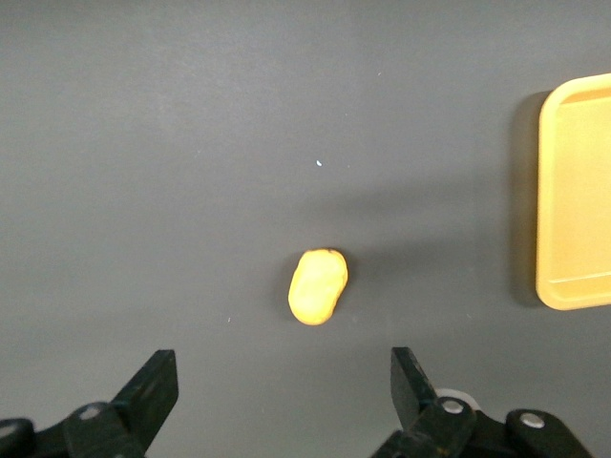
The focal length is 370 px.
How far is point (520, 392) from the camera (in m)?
0.509
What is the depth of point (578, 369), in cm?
50.1
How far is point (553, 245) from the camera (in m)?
0.447
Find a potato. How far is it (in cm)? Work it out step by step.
Position in the image: (319, 281)
Opposite edges: (300, 320), (333, 250)
Apparent size = √((333 - 300)² + (320 - 250)²) = 77 px
Real size ≈ 9.2 cm
Depth = focal length · real size / apparent size = 370 · 9.2 / 77 = 44.2 cm
